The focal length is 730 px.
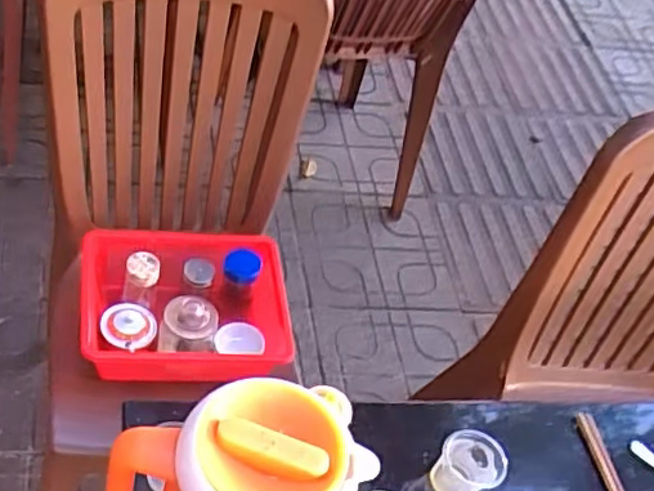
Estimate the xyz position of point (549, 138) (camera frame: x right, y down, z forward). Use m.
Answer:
(0.587, -0.270, 2.276)

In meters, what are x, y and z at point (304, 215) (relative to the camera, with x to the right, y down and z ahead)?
(-0.072, -0.065, 1.938)

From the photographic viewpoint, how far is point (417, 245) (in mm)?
1947

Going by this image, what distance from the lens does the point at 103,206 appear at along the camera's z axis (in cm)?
111.7

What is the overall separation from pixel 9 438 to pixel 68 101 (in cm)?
67.7

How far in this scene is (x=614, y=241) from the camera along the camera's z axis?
1092 millimetres

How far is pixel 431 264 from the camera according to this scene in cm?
192.3

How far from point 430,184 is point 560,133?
432 mm

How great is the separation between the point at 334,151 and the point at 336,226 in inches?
9.97

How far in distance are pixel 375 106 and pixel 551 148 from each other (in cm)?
49.8

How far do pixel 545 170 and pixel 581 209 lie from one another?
122.0 centimetres

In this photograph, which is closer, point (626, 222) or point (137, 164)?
point (626, 222)

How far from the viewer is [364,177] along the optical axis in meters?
2.042

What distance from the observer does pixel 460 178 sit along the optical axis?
2.130 m

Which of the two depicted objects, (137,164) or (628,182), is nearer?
(628,182)

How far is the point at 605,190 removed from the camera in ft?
3.322

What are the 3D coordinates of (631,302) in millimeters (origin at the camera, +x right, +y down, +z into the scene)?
(426, 95, 1160)

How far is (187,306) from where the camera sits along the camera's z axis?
1.001m

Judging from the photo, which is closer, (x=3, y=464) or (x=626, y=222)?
(x=626, y=222)

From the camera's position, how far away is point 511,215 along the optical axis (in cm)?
210.2

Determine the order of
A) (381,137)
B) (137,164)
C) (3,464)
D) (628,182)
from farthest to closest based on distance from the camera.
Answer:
(381,137), (137,164), (3,464), (628,182)

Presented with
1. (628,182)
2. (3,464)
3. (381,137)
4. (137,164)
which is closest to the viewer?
(628,182)

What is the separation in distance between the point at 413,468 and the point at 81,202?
0.645m
